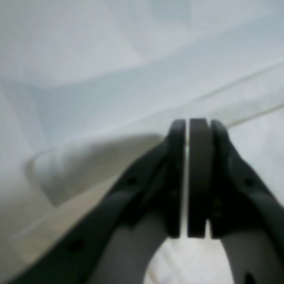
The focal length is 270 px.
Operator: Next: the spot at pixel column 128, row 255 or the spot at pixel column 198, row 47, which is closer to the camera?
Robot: It's the spot at pixel column 128, row 255.
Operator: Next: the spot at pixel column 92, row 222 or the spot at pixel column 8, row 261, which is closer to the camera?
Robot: It's the spot at pixel column 92, row 222.
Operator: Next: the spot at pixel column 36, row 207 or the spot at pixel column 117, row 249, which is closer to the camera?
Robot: It's the spot at pixel column 117, row 249.
